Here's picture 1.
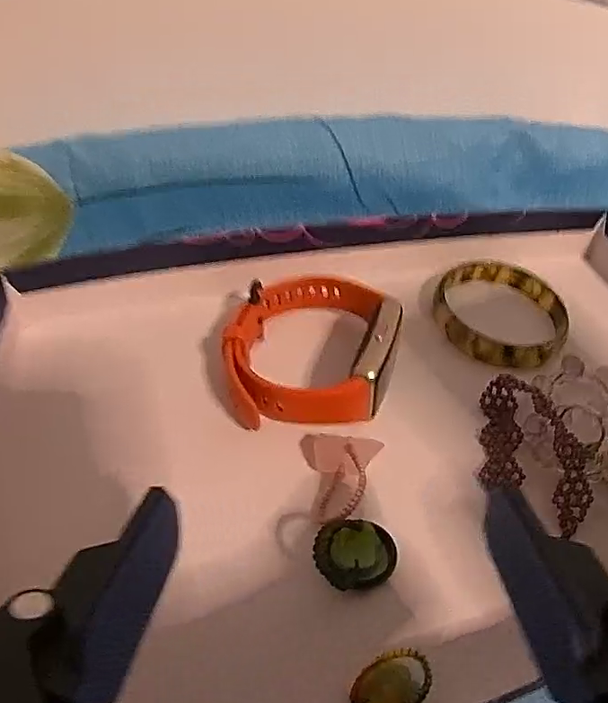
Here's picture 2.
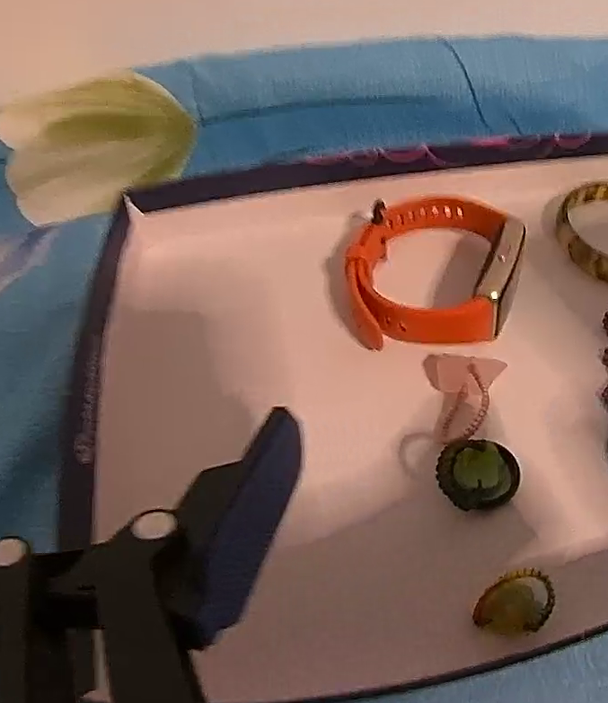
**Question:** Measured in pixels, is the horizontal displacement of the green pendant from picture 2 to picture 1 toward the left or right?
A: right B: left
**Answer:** B: left

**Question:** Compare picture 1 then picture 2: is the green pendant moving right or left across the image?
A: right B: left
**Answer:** A: right

